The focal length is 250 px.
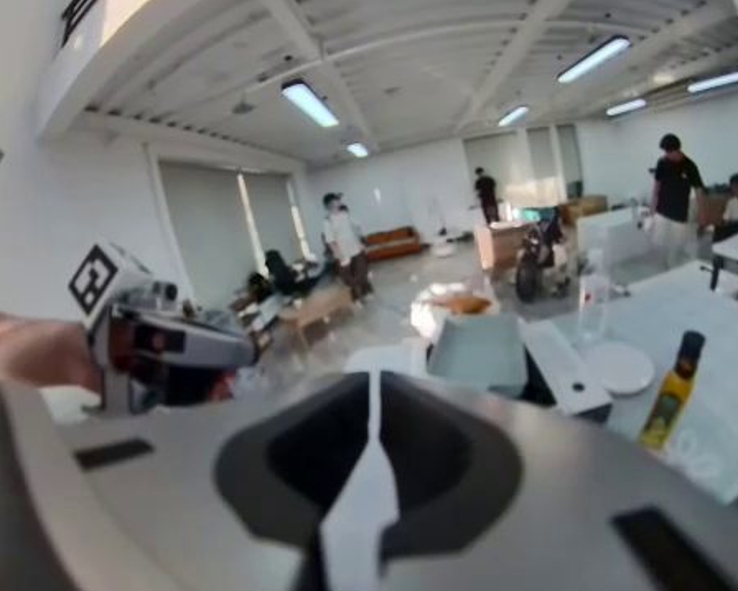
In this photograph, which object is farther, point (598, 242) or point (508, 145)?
point (508, 145)

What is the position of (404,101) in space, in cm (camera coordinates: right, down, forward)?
(53.1, -289.8, 299.8)

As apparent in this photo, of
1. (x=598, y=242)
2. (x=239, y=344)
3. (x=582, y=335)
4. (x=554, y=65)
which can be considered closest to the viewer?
(x=239, y=344)

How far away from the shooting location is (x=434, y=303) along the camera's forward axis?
2273 mm

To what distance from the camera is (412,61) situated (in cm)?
192.5

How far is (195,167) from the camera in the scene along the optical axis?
267.6 centimetres

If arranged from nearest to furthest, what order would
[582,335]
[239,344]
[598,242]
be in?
[239,344] < [582,335] < [598,242]

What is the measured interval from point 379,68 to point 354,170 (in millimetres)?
2794

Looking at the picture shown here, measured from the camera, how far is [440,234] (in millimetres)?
5165

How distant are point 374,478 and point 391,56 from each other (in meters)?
3.038

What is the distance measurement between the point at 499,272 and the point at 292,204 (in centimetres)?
437.3

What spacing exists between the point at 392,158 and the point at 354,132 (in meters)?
0.980

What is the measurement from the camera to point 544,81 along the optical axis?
8.133 feet

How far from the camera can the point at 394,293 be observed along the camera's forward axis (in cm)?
378.8

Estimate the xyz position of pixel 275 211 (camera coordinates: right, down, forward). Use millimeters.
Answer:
(-1916, -1669, 4673)

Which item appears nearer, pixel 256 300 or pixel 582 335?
pixel 582 335

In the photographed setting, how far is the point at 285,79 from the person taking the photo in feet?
6.065

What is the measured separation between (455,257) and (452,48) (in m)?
3.521

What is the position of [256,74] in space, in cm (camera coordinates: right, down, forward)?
(-107.2, -197.5, 161.4)

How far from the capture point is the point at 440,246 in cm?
516.1

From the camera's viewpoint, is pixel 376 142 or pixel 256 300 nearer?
pixel 256 300

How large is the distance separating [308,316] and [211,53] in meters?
2.739

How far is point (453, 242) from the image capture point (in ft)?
17.358
